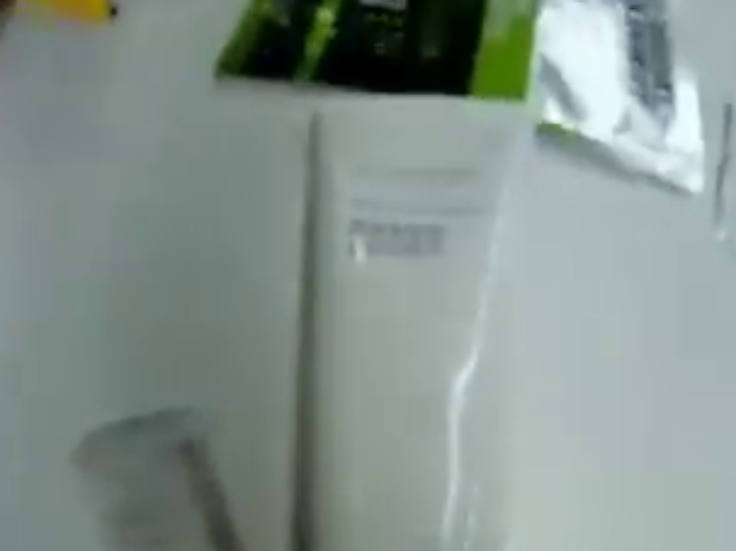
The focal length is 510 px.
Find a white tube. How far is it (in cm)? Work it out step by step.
Pixel: (409, 345)
Edge pixels: (308, 388), (500, 399)
Span in the image = sqrt((500 - 308)**2 + (399 - 388)**2) = 192 px
Actual span ~ 4.4 cm
Depth = focal length * actual span / span in the image = 510 * 4.4 / 192 = 11.7 cm
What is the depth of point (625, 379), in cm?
13.7
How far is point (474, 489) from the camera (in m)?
0.109
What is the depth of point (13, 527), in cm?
11.7
